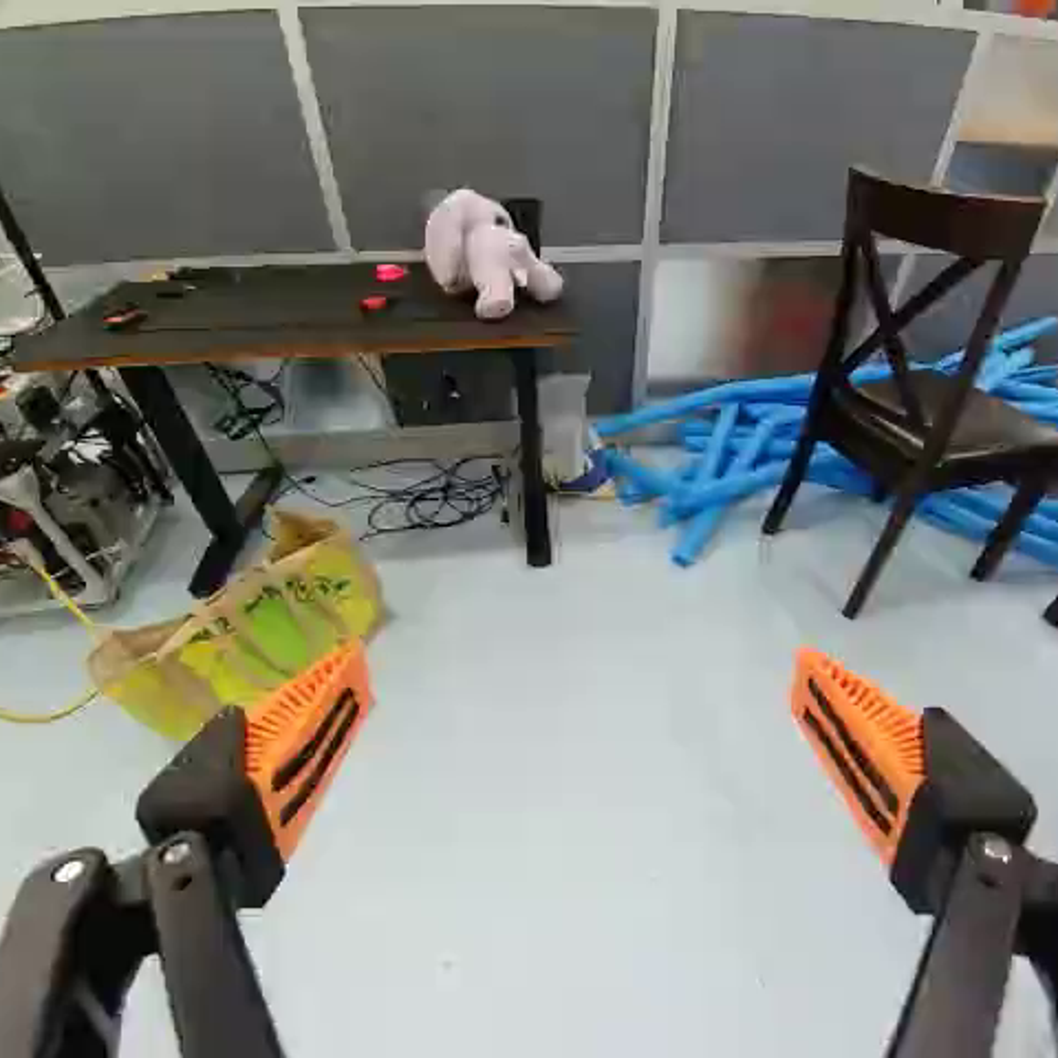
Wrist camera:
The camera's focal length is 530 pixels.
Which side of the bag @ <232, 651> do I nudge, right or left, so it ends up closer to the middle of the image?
left

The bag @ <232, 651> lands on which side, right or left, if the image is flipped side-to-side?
right

